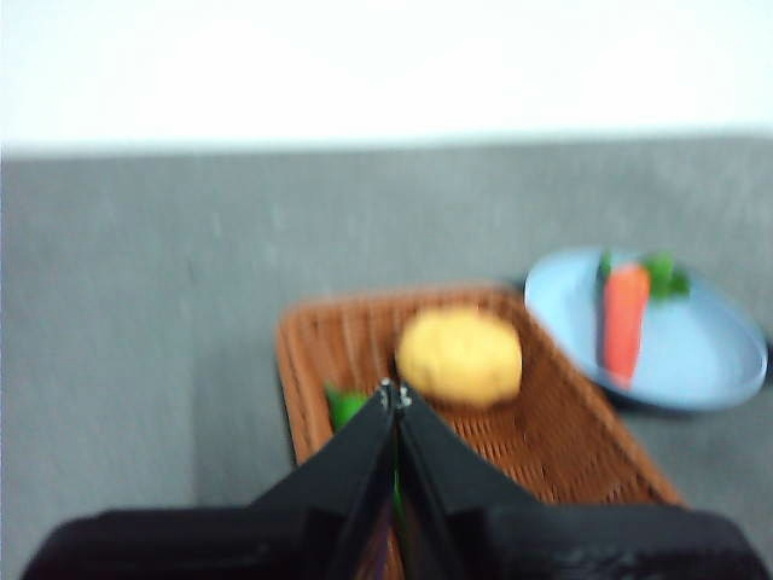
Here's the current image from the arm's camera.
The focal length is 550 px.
1. If you extend the line from the carrot through the yellow potato beyond the yellow potato, does it keep heading right or left horizontally?
left
2. If you stuck a marker halfway between the yellow potato and the carrot, which side of the marker would the yellow potato be on, left or right?
left
3. Cropping away the half of the image without the part of the wicker basket at pixel (557, 440), which half would be kept, left or right?
right
